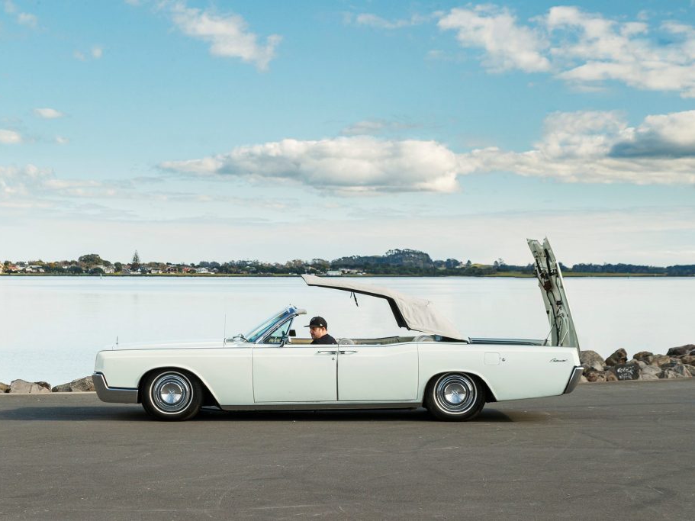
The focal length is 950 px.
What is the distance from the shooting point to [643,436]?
404 inches

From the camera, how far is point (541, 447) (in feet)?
31.4

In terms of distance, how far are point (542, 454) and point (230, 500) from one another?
343 cm

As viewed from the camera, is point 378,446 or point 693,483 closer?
point 693,483

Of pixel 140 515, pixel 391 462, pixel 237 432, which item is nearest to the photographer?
pixel 140 515

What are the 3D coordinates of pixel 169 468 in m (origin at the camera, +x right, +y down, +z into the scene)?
(-1.56, 1.83, 8.35)

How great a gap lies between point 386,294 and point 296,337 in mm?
1233

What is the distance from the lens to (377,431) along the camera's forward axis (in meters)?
10.6

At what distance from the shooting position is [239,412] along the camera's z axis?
1238 centimetres

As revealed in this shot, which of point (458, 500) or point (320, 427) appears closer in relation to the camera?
point (458, 500)

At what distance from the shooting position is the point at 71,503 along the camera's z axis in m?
7.00

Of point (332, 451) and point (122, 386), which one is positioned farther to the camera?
point (122, 386)

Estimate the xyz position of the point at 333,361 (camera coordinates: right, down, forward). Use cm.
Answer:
(-16, 119, 1117)

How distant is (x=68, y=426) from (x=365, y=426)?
3.47m

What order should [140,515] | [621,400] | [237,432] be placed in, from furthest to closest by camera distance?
[621,400] → [237,432] → [140,515]

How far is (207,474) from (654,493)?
144 inches

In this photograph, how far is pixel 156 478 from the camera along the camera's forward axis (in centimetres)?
792

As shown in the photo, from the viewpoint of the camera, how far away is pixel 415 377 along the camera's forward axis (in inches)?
442

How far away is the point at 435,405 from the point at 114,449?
3848 millimetres

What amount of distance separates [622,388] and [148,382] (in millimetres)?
8143

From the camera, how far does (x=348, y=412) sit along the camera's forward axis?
12375mm

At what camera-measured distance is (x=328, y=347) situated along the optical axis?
36.9ft

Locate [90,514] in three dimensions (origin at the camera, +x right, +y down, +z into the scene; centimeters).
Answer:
(-181, 179, 667)
